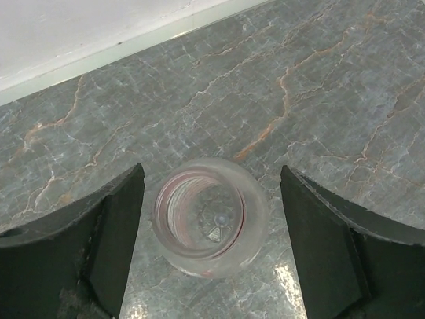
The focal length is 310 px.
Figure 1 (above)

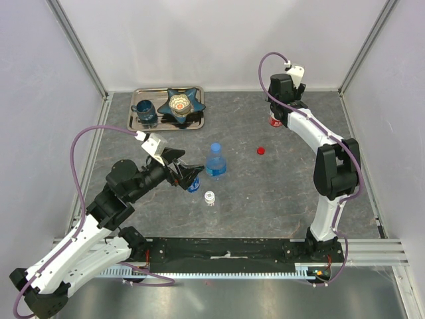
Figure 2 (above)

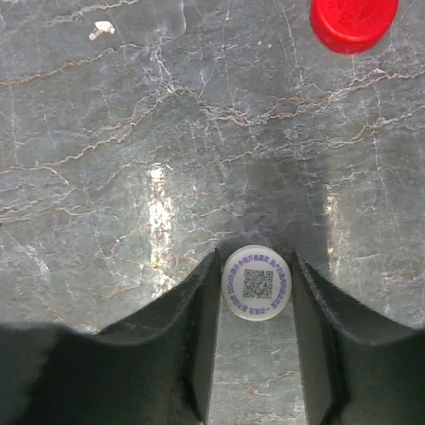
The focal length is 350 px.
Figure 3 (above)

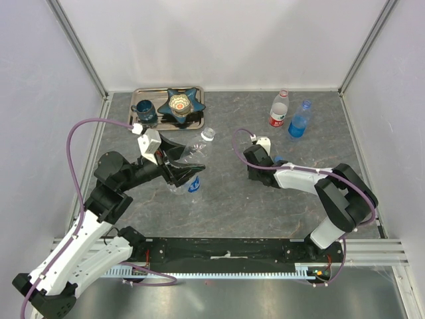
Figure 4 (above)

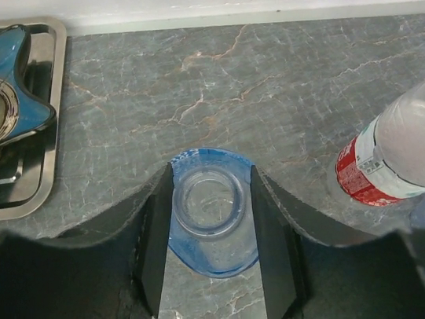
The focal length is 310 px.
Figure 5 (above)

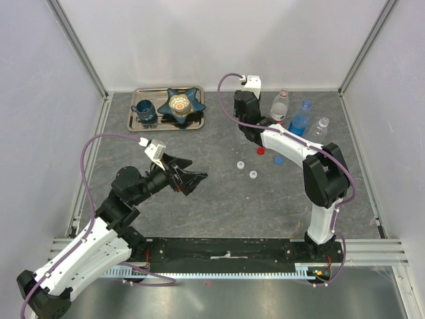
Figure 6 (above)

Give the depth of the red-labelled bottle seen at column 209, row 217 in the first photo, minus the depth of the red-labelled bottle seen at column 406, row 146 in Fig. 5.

0.129 m

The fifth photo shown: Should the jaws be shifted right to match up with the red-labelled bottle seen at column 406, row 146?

Yes

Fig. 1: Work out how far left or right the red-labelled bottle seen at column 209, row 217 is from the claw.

0.005 m left

